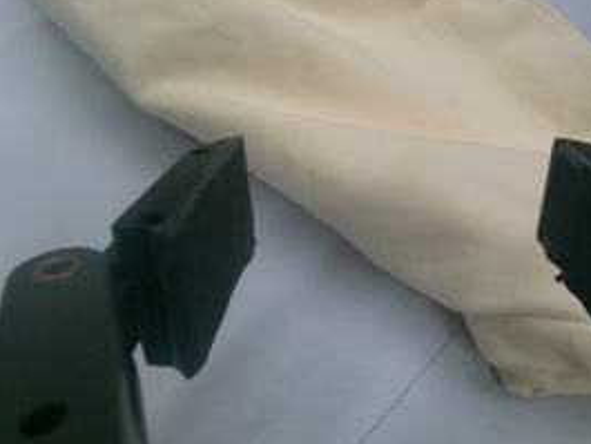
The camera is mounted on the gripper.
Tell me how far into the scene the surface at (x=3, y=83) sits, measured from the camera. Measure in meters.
Its depth is about 0.183 m.

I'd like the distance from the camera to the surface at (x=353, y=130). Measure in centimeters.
15.4 cm or so.

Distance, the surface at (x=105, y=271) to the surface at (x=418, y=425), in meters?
About 0.108 m, straight-line.

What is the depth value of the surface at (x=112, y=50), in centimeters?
16.6 cm or so.

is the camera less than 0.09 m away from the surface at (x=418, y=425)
No.

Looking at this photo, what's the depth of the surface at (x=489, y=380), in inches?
I'd estimate 6.0 in.

